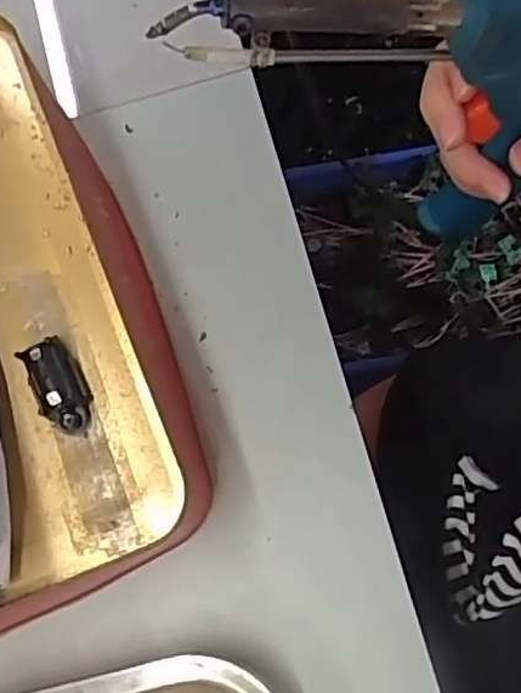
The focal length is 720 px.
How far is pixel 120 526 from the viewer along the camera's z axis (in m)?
0.26

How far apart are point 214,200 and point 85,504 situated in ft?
0.54

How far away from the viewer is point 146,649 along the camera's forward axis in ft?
1.00

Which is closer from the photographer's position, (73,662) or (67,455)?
(67,455)

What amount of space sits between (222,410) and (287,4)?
0.559ft

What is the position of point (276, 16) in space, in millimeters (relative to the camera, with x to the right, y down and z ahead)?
(5, -105, 232)

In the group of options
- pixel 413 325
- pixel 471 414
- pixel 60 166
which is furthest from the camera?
pixel 413 325

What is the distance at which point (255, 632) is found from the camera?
307mm

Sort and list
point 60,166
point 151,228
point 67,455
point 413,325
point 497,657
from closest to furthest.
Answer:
point 67,455 < point 60,166 < point 151,228 < point 497,657 < point 413,325

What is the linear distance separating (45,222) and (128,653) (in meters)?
0.18

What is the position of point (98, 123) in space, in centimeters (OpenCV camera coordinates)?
(-8.2, -11.3, 37.0)

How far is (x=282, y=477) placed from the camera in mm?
320

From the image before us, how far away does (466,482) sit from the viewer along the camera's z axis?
0.45 metres

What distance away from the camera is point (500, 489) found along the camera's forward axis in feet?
1.48

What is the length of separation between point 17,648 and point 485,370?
0.35 m

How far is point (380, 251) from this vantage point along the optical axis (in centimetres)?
82.2

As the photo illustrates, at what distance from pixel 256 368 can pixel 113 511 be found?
104mm

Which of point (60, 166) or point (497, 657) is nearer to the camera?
point (60, 166)

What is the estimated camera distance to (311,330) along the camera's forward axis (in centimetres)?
33.9

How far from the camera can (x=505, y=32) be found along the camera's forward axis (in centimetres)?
23.9

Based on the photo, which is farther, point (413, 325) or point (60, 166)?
point (413, 325)

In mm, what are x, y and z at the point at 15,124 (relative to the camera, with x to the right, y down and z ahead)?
(-101, -91, 298)

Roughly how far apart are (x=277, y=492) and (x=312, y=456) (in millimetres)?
22
